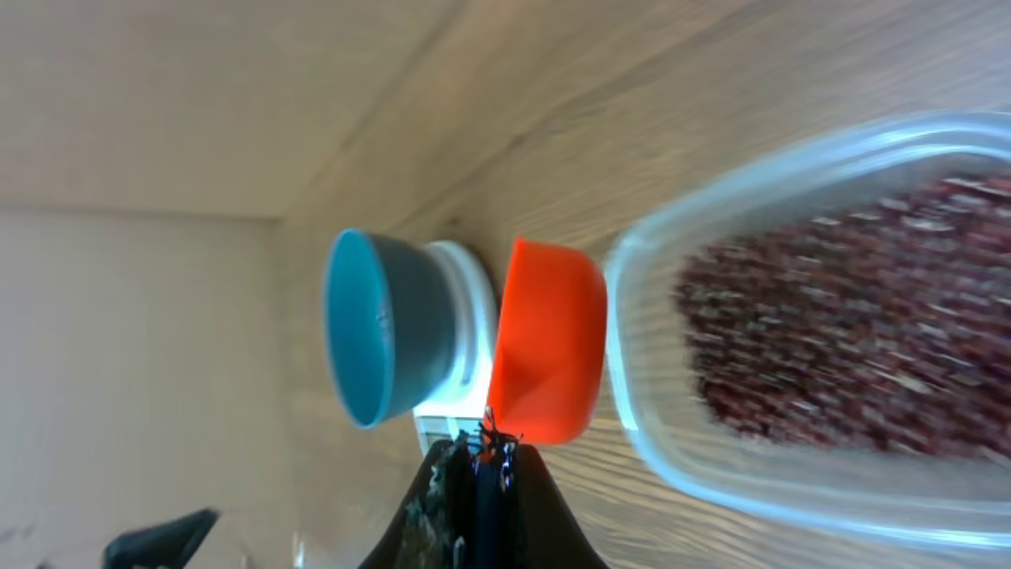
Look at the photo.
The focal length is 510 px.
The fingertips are 191 mm off the table.
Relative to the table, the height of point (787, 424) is 34 mm.
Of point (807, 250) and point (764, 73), point (764, 73) is lower.
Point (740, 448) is 37 mm above the table.
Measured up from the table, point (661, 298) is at 49 mm.
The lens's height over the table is 243 mm.
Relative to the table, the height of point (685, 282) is 39 mm.
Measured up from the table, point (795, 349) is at 34 mm.
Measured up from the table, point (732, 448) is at 37 mm.
